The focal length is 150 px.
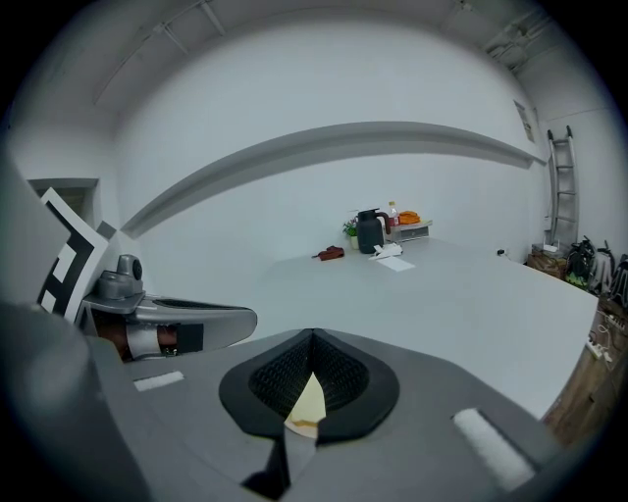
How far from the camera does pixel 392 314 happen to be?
0.280m

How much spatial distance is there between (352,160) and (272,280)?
82.7cm

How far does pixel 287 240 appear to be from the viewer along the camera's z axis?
0.931m

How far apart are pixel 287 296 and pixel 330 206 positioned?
0.620 m

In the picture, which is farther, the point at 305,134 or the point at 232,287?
the point at 232,287

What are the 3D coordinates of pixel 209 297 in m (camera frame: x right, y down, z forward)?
(-0.888, 0.386, 1.073)

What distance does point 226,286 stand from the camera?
103.4cm

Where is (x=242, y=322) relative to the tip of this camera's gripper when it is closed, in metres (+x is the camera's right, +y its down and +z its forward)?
(-0.056, 0.009, 0.010)

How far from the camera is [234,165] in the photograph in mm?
829

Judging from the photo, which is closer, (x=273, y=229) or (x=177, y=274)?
(x=273, y=229)

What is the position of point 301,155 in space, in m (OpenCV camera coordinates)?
(-0.079, -0.597, 0.817)

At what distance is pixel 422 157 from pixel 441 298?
1000mm

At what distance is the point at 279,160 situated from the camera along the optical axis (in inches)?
32.56

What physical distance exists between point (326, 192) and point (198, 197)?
921 mm

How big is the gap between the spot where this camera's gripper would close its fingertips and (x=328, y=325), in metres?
0.220

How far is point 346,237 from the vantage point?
91.0 cm

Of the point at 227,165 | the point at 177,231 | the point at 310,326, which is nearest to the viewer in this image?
the point at 310,326

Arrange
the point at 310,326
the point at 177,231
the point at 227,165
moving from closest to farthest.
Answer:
the point at 310,326 → the point at 227,165 → the point at 177,231

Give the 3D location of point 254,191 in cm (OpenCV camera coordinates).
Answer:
(-38.3, -38.7, 87.3)

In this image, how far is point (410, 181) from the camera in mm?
812

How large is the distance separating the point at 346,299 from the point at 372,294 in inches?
2.74

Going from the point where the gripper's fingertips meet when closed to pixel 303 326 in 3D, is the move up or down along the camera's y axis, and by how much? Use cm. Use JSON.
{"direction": "down", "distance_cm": 11.2}

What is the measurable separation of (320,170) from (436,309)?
0.879 meters

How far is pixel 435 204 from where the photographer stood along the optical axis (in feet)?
2.712

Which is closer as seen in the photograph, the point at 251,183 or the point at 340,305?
the point at 340,305

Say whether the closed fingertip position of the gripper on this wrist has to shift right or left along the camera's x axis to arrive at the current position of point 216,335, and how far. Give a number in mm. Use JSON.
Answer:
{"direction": "left", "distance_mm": 64}

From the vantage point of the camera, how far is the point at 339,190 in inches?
33.59
